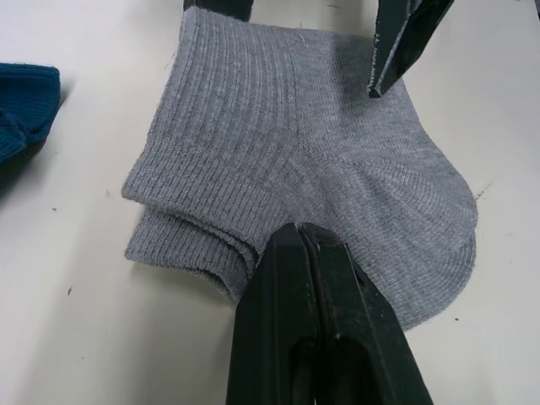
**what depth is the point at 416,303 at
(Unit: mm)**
92 millimetres

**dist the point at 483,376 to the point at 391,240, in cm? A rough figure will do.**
5 centimetres

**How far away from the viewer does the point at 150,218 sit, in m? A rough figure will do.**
0.09 metres

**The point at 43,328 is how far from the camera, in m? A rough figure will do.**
0.10 metres

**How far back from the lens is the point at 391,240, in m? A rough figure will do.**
0.10 metres

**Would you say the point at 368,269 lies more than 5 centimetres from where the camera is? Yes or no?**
yes

